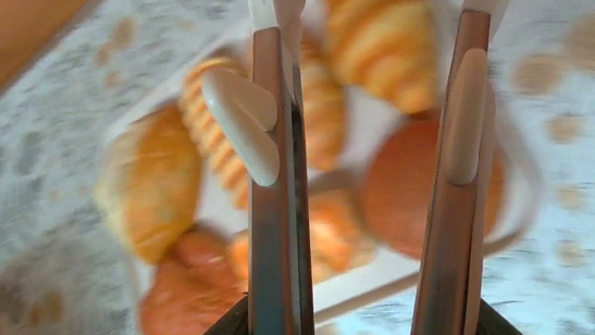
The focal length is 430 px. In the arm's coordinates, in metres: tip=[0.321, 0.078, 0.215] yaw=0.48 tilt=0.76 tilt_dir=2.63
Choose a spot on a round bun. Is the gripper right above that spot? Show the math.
Round bun: pixel (399, 175)
Spot straight below the gripper: (358, 313)
Offset right in the picture ≈ -0.049 m, after correcting for the viewing angle (in raw pixels, the point is right of the landing spot)
Offset up in the picture ≈ 0.054 m
Picture right, in the arm's axes = (cos(yaw), sin(yaw)) = (cos(0.48), sin(0.48)) = (0.887, 0.462)
Picture up, in the arm's axes = (-sin(yaw), cos(yaw)) = (-0.462, 0.887)
Move = offset right · picture right + offset up · picture up = -0.049 · (0.887, 0.462) + 0.054 · (-0.462, 0.887) = (-0.068, 0.025) m
New position = tip + move = (0.321, 0.078) + (-0.068, 0.025) = (0.253, 0.103) m
Length of the move = √((-0.068)² + 0.025²) = 0.072 m
Lined up (within 0.02 m)? 0.072 ≥ 0.02, so no
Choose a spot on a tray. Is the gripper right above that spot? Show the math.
Tray: pixel (373, 119)
Spot straight below the gripper: (358, 313)
Offset right in the picture ≈ -0.086 m, after correcting for the viewing angle (in raw pixels, the point is right of the landing spot)
Offset up in the picture ≈ 0.104 m
Picture right, in the arm's axes = (cos(yaw), sin(yaw)) = (cos(0.48), sin(0.48)) = (0.887, 0.462)
Picture up, in the arm's axes = (-sin(yaw), cos(yaw)) = (-0.462, 0.887)
Move = offset right · picture right + offset up · picture up = -0.086 · (0.887, 0.462) + 0.104 · (-0.462, 0.887) = (-0.124, 0.053) m
New position = tip + move = (0.321, 0.078) + (-0.124, 0.053) = (0.197, 0.131) m
Length of the move = √((-0.124)² + 0.053²) = 0.135 m
Lined up (within 0.02 m)? 0.135 ≥ 0.02, so no
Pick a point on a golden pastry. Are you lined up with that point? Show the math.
Golden pastry: pixel (381, 25)
Spot straight below the gripper: (358, 313)
Offset right in the picture ≈ -0.057 m, after correcting for the viewing angle (in raw pixels, the point is right of the landing spot)
Offset up in the picture ≈ 0.152 m
Picture right, in the arm's axes = (cos(yaw), sin(yaw)) = (cos(0.48), sin(0.48)) = (0.887, 0.462)
Picture up, in the arm's axes = (-sin(yaw), cos(yaw)) = (-0.462, 0.887)
Move = offset right · picture right + offset up · picture up = -0.057 · (0.887, 0.462) + 0.152 · (-0.462, 0.887) = (-0.121, 0.108) m
New position = tip + move = (0.321, 0.078) + (-0.121, 0.108) = (0.200, 0.186) m
Length of the move = √((-0.121)² + 0.108²) = 0.162 m
Lined up (within 0.02 m)? 0.162 ≥ 0.02, so no
